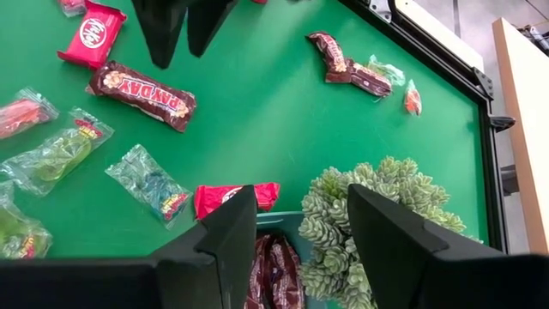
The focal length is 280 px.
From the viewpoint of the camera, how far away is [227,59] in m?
0.348

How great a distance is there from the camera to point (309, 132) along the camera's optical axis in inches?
14.27

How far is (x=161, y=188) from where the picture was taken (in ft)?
0.834

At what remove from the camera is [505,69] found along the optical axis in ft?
2.260

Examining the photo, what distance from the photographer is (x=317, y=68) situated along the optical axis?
0.415 metres

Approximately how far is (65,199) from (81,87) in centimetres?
10.7

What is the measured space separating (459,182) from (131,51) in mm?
522

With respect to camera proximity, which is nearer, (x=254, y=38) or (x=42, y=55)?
(x=42, y=55)

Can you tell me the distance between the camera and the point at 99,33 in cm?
27.5

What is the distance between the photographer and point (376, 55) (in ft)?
1.625

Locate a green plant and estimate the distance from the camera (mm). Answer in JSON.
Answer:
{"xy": [330, 208], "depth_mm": 218}

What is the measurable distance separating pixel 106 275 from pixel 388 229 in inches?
2.56

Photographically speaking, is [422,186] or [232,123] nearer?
[422,186]

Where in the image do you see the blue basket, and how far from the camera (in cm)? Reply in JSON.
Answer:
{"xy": [279, 257], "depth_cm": 26.1}

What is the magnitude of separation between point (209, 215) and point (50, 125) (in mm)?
240

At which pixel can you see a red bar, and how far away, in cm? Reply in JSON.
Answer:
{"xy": [91, 33], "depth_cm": 27.1}

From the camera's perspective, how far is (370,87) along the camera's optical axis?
43.4 centimetres

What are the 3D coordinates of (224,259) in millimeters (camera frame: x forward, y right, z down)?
(62, -11, 24)

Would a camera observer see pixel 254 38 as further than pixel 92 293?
Yes

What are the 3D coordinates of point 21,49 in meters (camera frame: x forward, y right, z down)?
(0.250, -0.229, -0.094)
